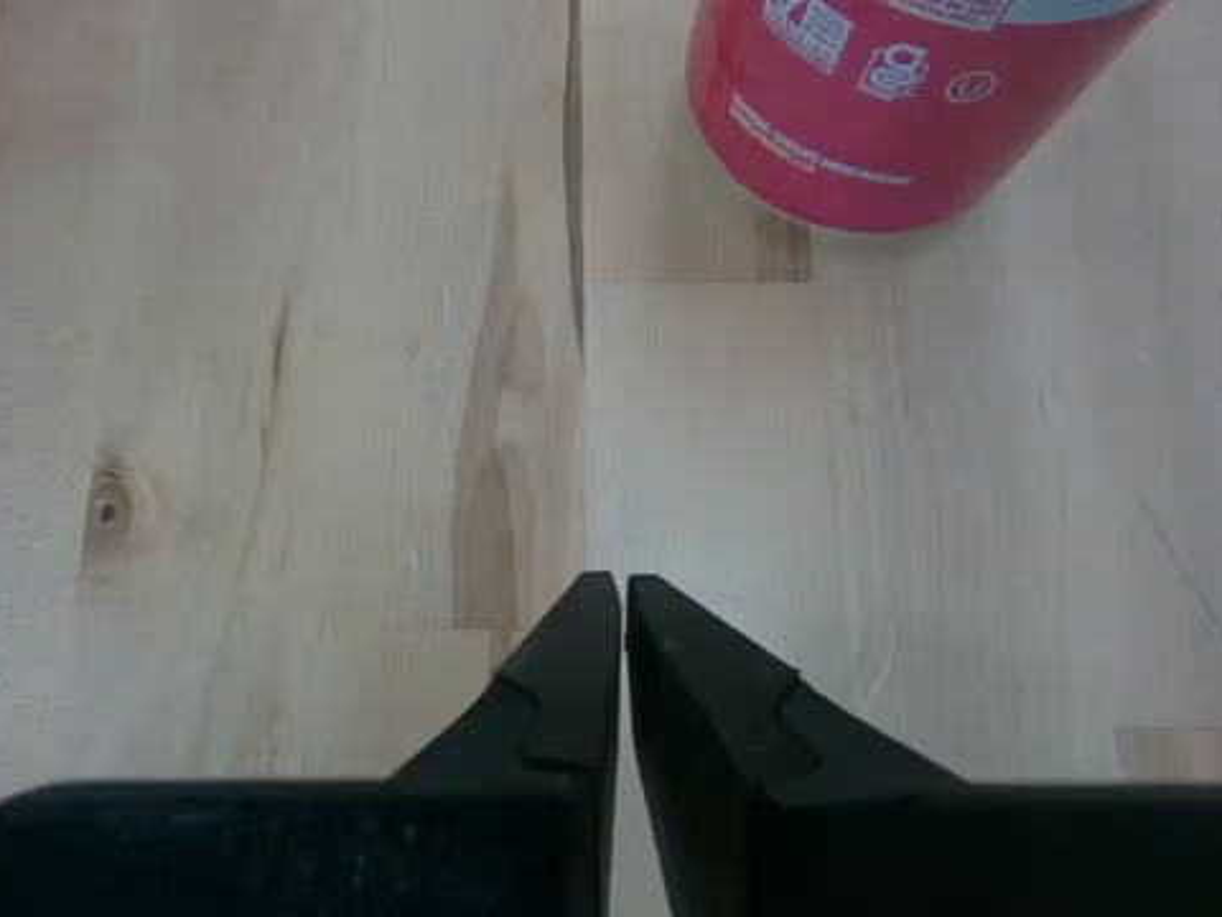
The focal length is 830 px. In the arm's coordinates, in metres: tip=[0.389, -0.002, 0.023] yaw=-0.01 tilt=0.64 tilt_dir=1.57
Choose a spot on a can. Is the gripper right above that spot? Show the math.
Can: pixel (874, 103)
Where the gripper would land: (611, 633)
Offset right in the image ~ 0.037 m
Offset up in the image ~ 0.071 m
Image right, in the arm's axes = (cos(yaw), sin(yaw)) = (cos(-0.01), sin(-0.01)) = (1.000, -0.010)
Image up, in the arm's axes = (-sin(yaw), cos(yaw)) = (0.010, 1.000)
Move = offset right * image right + offset up * image up = 0.037 * (1.000, -0.010) + 0.071 * (0.010, 1.000) = (0.038, 0.071) m
Target = tip + move = (0.389, -0.002) + (0.038, 0.071) = (0.427, 0.069) m
Length of the move = sqrt(0.038**2 + 0.071**2) = 0.081 m
Lined up (within 0.02 m)? 0.081 >= 0.02, so no
